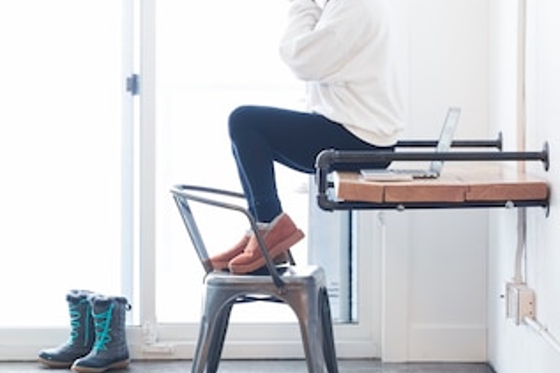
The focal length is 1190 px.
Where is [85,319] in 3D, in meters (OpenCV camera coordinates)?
(-0.69, 0.47, 4.32)

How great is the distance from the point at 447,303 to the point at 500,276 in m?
0.37

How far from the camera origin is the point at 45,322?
4.53m

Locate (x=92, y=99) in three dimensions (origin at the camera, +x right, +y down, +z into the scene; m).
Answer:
(-0.70, -0.33, 4.51)

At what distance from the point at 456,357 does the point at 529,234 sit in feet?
3.41

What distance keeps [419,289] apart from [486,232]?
1.05 ft

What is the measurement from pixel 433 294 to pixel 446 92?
73 cm

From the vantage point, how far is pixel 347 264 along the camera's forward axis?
14.9 feet

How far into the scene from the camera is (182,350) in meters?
4.43

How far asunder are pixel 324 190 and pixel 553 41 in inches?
28.6

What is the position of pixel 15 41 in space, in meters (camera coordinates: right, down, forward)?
(-0.99, -0.55, 4.51)

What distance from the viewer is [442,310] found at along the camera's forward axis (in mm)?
4311

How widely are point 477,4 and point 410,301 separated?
3.62ft

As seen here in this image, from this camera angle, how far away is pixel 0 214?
4536 mm

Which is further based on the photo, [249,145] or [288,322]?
[288,322]

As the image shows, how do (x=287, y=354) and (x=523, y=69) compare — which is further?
(x=287, y=354)

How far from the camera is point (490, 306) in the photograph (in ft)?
13.9

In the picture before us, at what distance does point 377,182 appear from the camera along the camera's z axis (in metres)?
3.07

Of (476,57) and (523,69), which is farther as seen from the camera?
(476,57)

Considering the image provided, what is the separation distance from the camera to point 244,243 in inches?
144

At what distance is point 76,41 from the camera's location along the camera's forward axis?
451 centimetres
